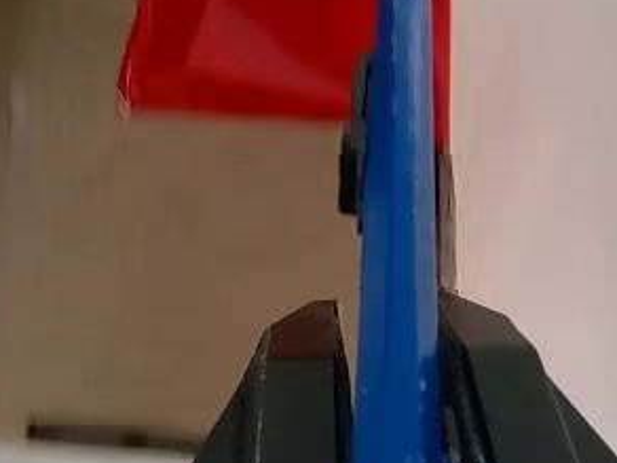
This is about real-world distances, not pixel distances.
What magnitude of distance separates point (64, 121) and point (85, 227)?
0.019 metres

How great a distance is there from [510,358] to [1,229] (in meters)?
0.103

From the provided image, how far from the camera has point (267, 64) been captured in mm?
147

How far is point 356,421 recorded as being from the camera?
7.0 cm

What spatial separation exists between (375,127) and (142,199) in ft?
0.201

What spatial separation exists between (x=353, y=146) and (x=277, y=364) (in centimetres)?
3.5

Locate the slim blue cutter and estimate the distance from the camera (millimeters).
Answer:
[398, 280], 81 millimeters

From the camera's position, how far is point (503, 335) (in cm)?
7.7

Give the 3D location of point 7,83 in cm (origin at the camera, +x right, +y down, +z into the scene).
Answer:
(-5.3, -2.6, 15.0)

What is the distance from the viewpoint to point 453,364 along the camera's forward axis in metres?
0.074

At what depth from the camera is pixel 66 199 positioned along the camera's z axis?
147 mm

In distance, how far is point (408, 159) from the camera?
91 mm

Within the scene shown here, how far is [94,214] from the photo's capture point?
0.480ft

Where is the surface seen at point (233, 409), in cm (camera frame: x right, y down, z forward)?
(-0.7, 1.6, 7.3)

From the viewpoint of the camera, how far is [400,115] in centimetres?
9.5
